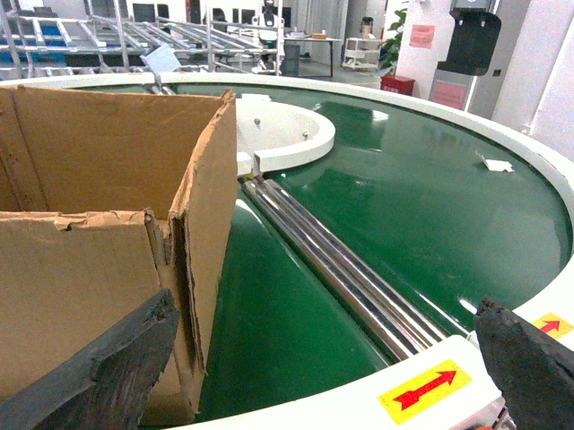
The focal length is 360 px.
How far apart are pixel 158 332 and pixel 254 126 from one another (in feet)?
3.69

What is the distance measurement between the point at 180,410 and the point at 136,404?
8.97 inches

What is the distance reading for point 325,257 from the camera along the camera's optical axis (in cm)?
51.9

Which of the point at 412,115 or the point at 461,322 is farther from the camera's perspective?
the point at 412,115

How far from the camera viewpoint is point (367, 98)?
1495 millimetres

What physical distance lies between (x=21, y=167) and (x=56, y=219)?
15.91 inches

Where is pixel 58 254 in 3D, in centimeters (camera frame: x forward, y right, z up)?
(18.3, -11.7, -1.6)

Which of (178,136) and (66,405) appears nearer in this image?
(66,405)

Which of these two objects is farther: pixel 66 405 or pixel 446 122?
pixel 446 122

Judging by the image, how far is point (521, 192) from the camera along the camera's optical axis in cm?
79.2

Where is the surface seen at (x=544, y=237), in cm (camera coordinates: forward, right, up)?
(62.8, 44.7, -2.6)

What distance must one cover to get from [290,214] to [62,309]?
1.463ft

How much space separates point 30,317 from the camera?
21.0 cm

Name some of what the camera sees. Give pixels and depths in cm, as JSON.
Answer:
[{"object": "red arrow stickers", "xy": [427, 386], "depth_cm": 28.1}]

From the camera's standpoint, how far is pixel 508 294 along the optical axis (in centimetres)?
48.1

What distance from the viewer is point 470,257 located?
55.5cm

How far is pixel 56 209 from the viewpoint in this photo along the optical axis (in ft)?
1.71

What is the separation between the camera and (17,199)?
19.72 inches
